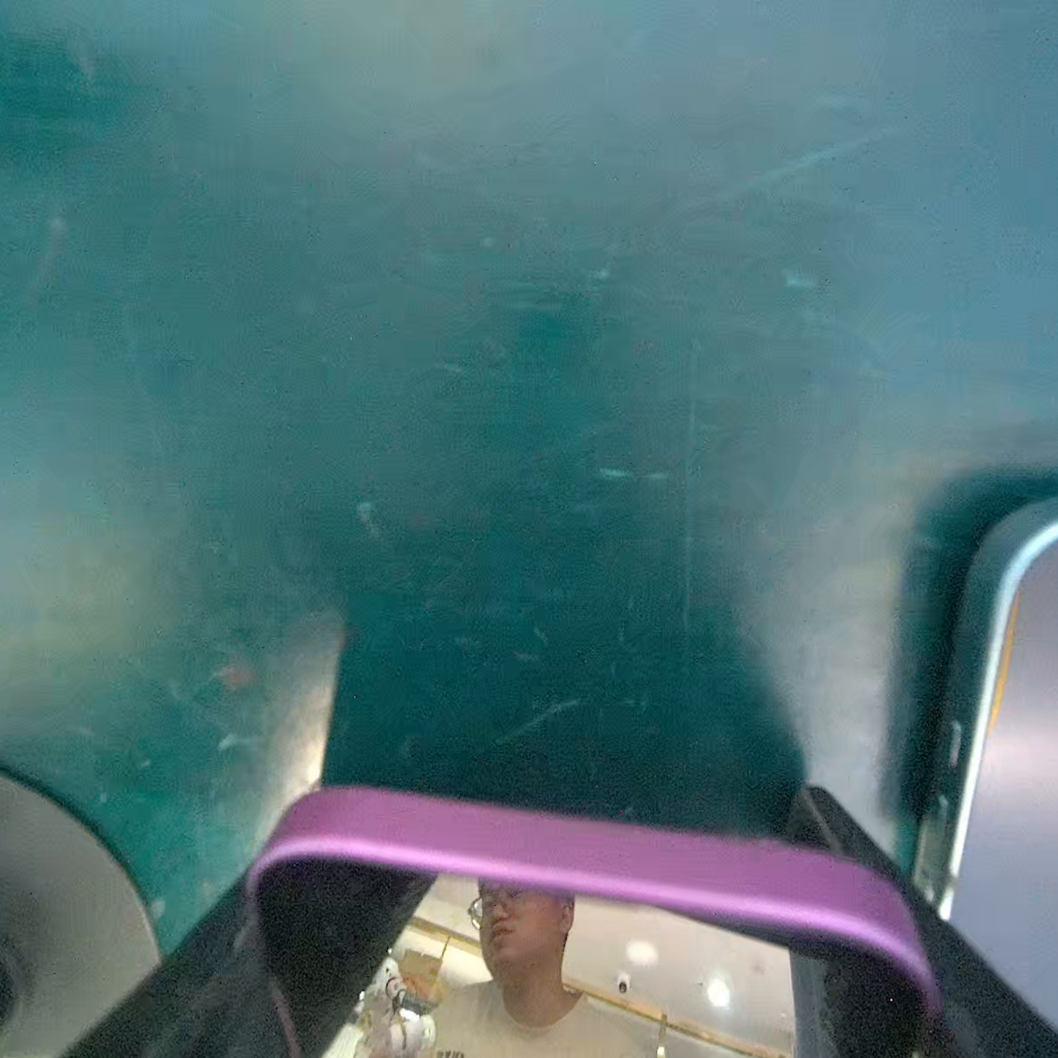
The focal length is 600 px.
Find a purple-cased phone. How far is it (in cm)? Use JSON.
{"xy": [762, 886], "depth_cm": 5.9}
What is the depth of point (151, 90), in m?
0.072
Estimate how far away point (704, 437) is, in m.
0.081
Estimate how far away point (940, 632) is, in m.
0.088
